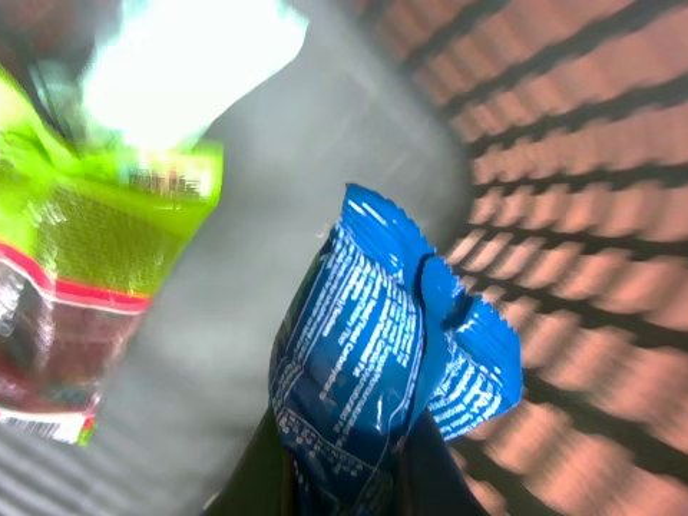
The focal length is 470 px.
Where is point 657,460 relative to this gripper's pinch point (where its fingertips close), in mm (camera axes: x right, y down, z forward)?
(92, 24, 38)

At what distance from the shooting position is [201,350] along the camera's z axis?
276 mm

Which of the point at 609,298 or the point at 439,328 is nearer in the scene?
the point at 439,328

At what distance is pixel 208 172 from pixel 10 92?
3.50 inches

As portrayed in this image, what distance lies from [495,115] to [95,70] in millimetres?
205

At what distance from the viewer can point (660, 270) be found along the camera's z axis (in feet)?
0.567

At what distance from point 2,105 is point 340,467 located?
0.721 ft

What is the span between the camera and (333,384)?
62mm

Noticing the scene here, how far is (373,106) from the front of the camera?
0.292m

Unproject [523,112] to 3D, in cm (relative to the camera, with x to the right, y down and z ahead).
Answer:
(8.9, -7.2, 23.1)

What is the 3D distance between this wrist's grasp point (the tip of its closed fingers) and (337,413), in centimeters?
3.6

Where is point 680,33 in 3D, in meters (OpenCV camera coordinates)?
(0.113, -0.075, 0.156)

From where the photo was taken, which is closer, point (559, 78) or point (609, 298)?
point (609, 298)

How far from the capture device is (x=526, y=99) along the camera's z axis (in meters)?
0.224

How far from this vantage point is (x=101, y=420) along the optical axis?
0.862 ft

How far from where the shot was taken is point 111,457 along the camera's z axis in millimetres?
266

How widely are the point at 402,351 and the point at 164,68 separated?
22.4cm

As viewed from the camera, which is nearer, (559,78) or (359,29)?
(559,78)

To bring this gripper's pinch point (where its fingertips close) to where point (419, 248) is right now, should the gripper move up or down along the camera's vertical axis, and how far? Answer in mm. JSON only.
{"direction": "up", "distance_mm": 35}

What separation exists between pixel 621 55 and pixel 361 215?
16.5cm

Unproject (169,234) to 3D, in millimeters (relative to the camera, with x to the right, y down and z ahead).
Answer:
(-89, -12, 236)

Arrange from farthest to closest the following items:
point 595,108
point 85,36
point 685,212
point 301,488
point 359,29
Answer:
point 359,29 > point 85,36 > point 595,108 > point 685,212 > point 301,488

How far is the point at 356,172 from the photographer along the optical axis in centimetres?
29.3

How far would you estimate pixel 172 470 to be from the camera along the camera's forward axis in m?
0.277

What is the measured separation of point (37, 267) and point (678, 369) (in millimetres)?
261

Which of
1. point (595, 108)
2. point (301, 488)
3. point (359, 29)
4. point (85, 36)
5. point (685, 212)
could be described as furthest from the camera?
point (359, 29)

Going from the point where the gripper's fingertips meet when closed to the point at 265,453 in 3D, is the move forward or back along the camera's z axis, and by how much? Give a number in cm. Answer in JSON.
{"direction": "back", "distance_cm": 3.4}
